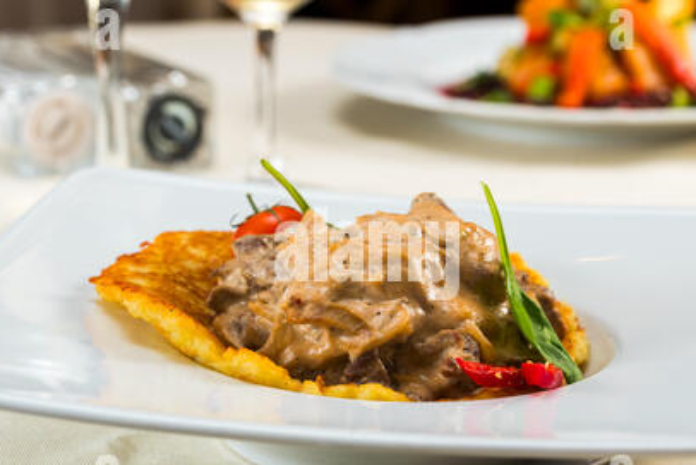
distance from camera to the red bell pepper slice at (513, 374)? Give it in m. 0.584 meters.
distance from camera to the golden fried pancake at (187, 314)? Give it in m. 0.616 meters.
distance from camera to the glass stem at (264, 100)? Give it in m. 0.942 meters.
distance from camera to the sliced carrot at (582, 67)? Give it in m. 1.078 meters.
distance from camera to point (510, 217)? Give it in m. 0.721 meters.
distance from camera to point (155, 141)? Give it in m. 0.962 meters.
